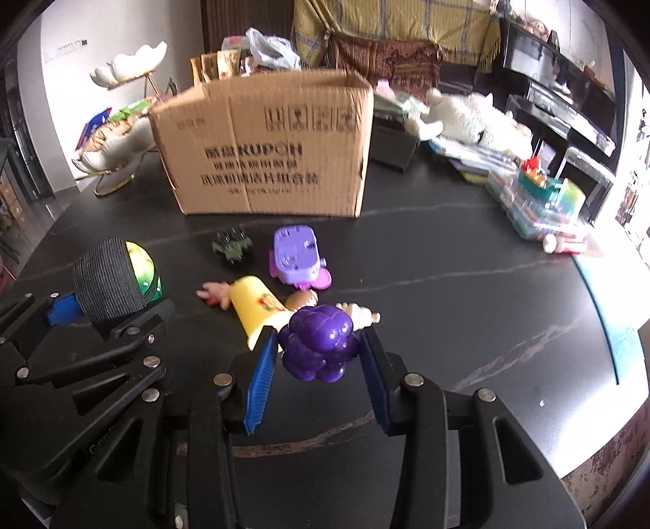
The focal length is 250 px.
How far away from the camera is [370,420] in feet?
0.503

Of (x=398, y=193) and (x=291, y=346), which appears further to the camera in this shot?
(x=398, y=193)

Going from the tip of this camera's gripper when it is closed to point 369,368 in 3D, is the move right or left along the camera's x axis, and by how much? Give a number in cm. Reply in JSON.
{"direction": "right", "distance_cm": 1.9}

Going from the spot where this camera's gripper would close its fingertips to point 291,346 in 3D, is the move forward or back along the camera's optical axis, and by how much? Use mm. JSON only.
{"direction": "back", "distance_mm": 24}

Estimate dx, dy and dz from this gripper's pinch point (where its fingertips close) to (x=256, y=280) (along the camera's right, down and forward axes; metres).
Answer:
(-0.052, -0.023, 0.073)

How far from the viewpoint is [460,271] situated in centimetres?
24.1

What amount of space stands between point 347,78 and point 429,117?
0.236m

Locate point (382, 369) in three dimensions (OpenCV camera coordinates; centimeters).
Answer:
(2.2, 3.6, 7.8)

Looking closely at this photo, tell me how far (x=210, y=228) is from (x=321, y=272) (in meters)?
0.156

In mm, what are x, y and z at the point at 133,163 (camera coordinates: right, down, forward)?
(-458, -251, 458)

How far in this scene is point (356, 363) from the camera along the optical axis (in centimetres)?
18.3

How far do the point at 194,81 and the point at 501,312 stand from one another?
1804mm

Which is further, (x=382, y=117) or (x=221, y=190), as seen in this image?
(x=382, y=117)

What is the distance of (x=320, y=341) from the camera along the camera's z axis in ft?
0.327

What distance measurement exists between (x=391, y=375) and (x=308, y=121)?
0.212 metres

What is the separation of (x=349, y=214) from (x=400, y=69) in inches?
58.05

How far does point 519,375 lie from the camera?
159 millimetres

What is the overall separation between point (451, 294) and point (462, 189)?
0.229 m

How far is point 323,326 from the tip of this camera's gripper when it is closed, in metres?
0.030

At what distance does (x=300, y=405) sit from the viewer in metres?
0.162

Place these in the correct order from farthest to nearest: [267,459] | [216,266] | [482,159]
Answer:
[482,159] > [216,266] > [267,459]

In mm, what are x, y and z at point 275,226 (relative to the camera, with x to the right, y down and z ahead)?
(-50, -44, 285)

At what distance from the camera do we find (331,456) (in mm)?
136

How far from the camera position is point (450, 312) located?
0.209 meters

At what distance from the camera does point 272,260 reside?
0.774 feet

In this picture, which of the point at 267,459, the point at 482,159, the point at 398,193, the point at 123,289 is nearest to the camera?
the point at 123,289

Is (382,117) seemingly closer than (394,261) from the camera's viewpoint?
No
